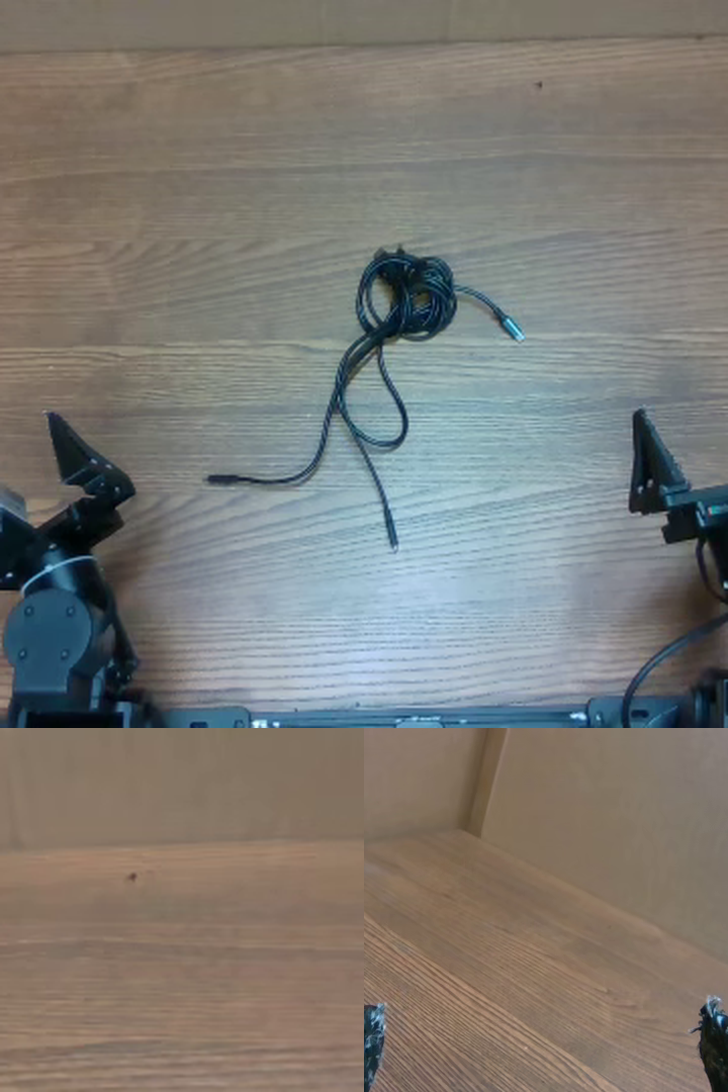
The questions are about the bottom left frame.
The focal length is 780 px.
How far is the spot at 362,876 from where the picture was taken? 571 millimeters
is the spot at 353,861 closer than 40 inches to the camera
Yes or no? yes
